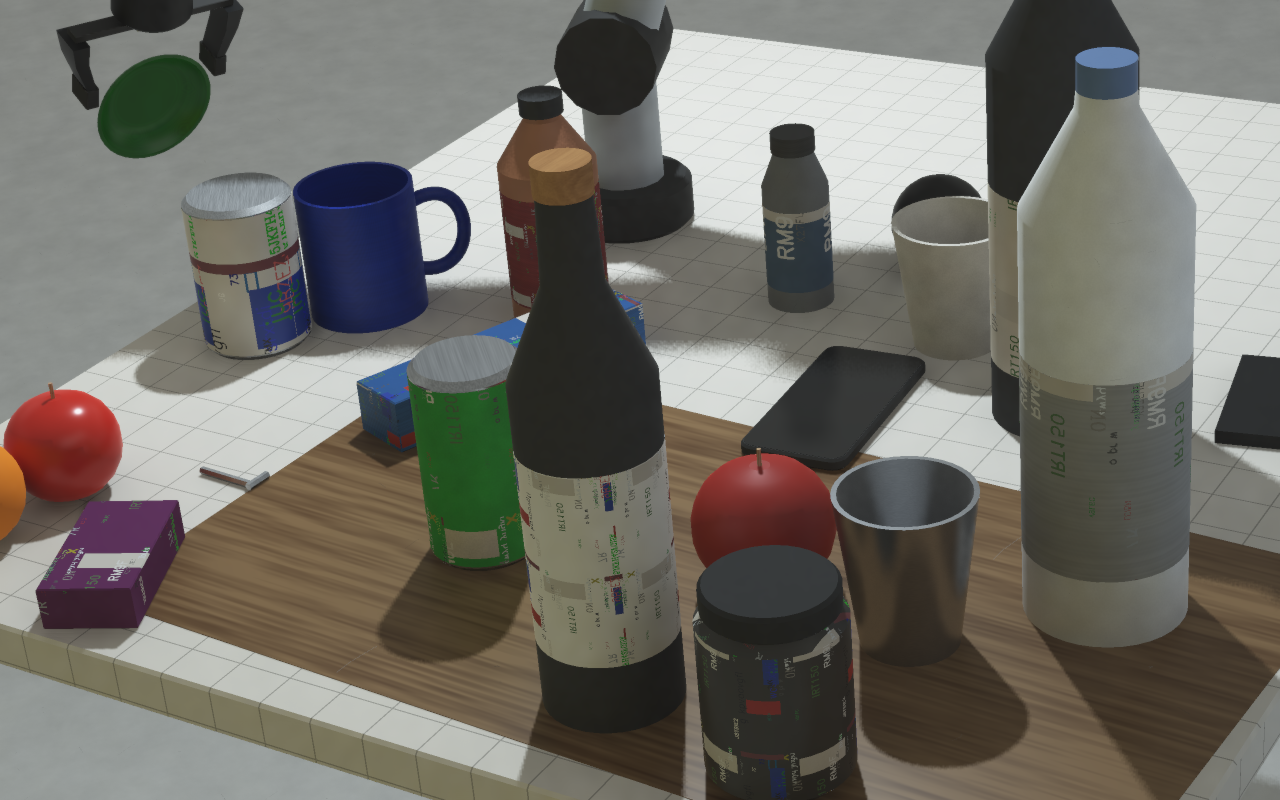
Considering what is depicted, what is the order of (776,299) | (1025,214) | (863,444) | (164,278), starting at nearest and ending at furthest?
(1025,214), (863,444), (776,299), (164,278)

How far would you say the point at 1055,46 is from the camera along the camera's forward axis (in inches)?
56.34

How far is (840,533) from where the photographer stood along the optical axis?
131.8 cm

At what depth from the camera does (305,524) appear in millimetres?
1524

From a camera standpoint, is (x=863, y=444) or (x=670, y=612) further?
(x=863, y=444)

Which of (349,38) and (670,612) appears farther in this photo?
(349,38)

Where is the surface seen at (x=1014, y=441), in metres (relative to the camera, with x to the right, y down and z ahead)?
(0.227, 0.025, 1.544)

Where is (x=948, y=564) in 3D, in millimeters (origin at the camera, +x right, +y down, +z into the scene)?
(158, 84, 1305)

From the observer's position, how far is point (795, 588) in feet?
3.969

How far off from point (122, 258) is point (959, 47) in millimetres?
1502

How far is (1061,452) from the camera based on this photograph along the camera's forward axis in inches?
51.00

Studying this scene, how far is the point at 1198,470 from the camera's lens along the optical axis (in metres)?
1.495

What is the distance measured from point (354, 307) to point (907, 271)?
0.385 metres

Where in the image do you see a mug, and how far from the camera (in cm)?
(369, 245), 172.6 cm

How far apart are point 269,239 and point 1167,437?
2.185 feet

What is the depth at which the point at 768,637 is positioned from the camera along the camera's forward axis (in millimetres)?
1191

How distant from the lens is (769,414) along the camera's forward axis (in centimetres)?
158.2

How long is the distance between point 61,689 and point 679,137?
118.6cm

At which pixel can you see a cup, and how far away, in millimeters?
(907,563), 1298 millimeters
